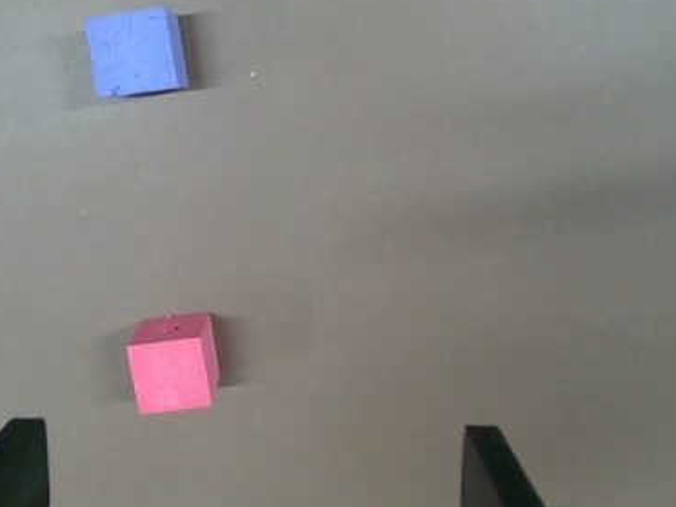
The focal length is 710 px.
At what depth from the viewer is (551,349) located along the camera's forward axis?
2.104 ft

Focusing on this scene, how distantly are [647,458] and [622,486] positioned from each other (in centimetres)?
3.4

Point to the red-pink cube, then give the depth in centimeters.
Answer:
(175, 364), 56.1 centimeters

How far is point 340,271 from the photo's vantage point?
61.2 cm

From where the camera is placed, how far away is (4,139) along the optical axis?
1.856 ft

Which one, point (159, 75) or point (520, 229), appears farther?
point (520, 229)

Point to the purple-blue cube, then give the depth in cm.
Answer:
(137,53), 50.2 cm

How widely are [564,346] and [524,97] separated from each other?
0.223m

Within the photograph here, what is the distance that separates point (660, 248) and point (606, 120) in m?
0.123

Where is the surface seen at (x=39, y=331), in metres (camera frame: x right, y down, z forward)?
(-0.261, 0.068, 0.608)

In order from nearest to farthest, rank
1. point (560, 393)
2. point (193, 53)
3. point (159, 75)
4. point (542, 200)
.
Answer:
point (159, 75) < point (193, 53) < point (542, 200) < point (560, 393)

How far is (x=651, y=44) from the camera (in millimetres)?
583

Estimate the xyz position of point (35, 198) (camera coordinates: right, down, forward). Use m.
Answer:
(-0.256, -0.046, 0.580)

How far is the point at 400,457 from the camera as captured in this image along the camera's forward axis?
657mm

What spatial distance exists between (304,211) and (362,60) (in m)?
0.134

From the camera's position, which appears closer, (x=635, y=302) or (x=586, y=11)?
(x=586, y=11)

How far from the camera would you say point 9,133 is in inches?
22.24

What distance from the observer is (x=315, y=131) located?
1.908 feet

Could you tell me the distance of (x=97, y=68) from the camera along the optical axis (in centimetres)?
50.2
